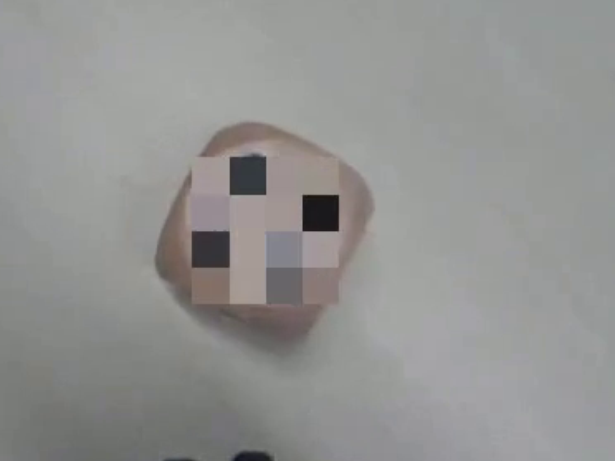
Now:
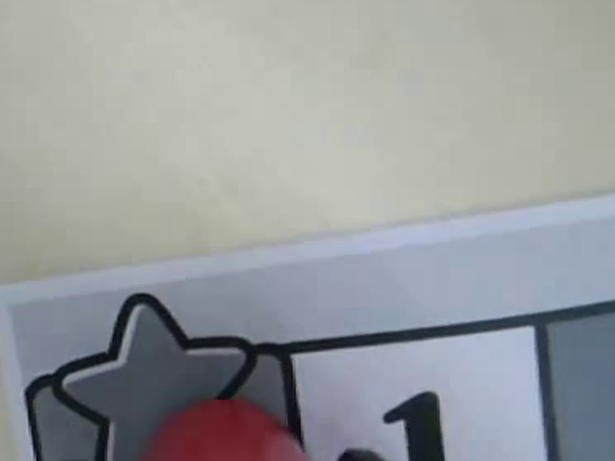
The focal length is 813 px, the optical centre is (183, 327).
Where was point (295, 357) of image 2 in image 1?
out of view
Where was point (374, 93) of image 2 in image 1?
out of view
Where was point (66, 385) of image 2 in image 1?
out of view
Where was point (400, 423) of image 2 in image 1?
out of view
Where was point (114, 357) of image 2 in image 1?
out of view
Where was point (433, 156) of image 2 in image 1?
out of view
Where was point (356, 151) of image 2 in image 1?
out of view
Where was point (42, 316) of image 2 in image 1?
out of view
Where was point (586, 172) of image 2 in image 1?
out of view
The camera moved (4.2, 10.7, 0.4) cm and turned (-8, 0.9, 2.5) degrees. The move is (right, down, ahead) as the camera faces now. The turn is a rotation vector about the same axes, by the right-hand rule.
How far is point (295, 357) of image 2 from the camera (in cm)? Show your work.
Same point in image 1: out of view, so can't triangulate
Depth: about 16.0 cm
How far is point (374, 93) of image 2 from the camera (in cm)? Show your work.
Same point in image 1: out of view, so can't triangulate
Depth: about 15.2 cm
